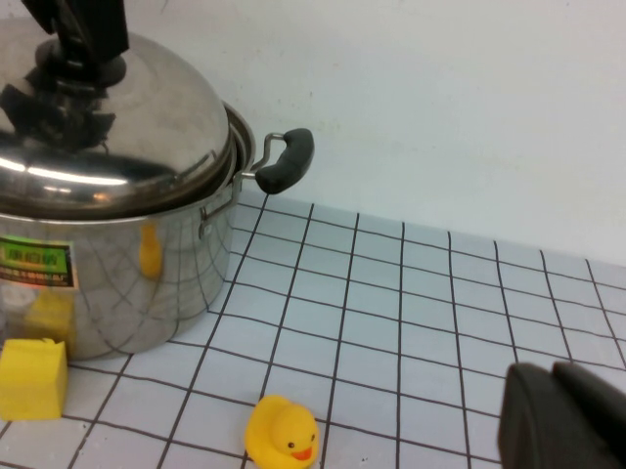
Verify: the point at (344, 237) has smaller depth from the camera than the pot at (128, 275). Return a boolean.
False
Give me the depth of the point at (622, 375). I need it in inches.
Its depth is about 19 in.
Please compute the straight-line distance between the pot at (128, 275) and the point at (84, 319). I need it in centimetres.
~4 cm
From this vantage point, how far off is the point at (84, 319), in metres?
0.36 m.
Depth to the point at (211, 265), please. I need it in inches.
That's 16 in.
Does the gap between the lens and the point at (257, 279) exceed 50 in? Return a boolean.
False
